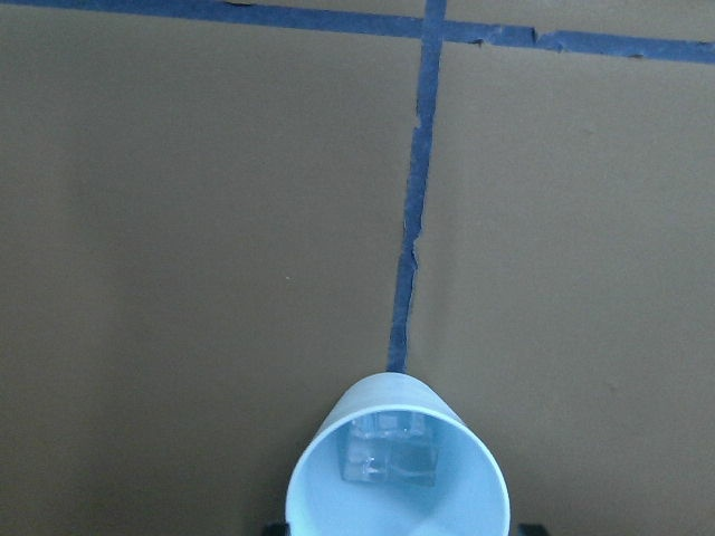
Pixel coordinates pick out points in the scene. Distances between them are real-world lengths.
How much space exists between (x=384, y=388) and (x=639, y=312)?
133mm

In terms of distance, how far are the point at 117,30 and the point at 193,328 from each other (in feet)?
0.50

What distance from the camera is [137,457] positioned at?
265mm

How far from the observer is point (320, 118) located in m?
0.25

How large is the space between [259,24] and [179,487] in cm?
23.6

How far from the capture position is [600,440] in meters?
0.26

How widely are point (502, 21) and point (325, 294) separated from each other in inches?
6.16

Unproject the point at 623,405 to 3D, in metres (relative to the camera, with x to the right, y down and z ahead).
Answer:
(0.131, 0.069, 0.255)

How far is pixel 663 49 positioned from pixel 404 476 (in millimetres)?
237

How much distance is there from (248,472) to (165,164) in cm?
16.1

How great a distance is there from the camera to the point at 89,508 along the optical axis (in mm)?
268

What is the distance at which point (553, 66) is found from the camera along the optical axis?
0.25m

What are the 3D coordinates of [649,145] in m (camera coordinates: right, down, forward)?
(0.140, -0.058, 0.248)

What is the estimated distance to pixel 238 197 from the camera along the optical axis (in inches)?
10.07

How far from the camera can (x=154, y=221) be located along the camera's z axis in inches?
10.16

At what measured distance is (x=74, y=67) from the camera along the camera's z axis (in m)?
0.26

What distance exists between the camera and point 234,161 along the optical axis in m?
0.26

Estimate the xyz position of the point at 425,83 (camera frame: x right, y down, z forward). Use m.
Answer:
(0.032, -0.089, 0.250)
